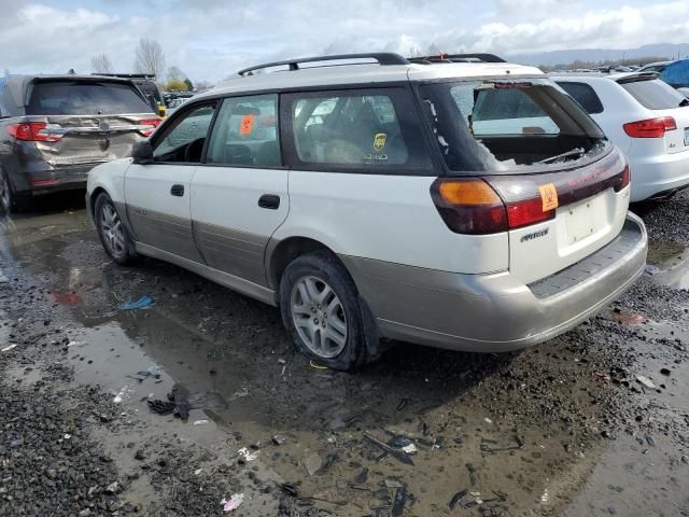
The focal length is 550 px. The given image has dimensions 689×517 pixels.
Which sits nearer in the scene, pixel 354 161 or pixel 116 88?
pixel 354 161

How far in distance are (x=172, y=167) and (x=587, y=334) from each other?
3.34 m

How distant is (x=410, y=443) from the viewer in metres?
2.72

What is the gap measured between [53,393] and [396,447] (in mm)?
2149

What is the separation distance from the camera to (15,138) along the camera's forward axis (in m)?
7.49

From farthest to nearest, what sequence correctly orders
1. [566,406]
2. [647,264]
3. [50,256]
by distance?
[50,256]
[647,264]
[566,406]

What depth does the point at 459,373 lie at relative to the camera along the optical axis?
331 cm

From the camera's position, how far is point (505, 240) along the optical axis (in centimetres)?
254

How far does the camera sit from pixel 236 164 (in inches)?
148

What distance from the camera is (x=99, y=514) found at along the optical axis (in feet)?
7.75

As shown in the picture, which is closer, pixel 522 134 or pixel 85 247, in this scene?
pixel 522 134

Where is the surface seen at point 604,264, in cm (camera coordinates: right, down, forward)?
(147, 3, 309)

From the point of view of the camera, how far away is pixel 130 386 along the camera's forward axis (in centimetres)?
339

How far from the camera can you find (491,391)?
3119mm

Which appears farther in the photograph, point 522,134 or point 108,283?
point 108,283

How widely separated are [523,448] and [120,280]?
13.5ft

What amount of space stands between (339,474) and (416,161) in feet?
5.07

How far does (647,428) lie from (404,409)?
4.01 feet

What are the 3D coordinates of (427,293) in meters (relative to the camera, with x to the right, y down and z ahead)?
(0.41, 0.17, 2.68)

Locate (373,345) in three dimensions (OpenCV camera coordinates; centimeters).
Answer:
(16, 50, 314)

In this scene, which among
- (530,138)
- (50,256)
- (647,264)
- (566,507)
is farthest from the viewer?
(50,256)

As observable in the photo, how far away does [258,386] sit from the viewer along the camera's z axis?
3316mm

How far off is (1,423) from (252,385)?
1387 mm
